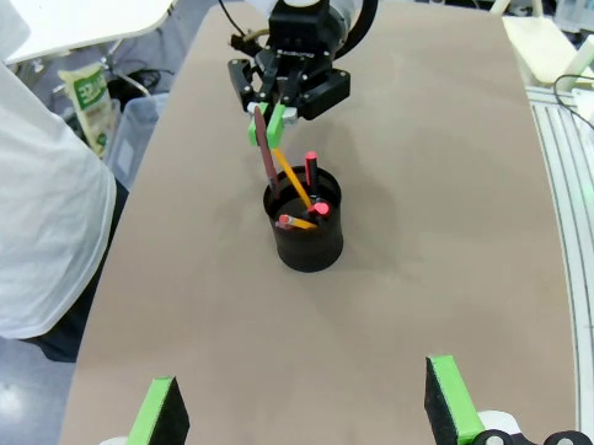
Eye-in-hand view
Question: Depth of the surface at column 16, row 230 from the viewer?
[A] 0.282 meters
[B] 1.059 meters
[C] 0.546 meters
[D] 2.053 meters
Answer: [C]

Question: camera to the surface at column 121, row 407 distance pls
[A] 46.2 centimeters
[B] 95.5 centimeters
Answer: [A]

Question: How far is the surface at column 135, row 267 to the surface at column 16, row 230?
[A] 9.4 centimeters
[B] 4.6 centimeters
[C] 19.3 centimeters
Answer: [C]

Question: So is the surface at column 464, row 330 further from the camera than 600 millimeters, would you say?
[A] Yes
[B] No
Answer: [B]

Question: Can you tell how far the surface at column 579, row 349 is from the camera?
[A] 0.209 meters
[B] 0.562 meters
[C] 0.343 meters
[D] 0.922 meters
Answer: [B]

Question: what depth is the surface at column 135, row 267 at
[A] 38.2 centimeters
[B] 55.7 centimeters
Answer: [B]

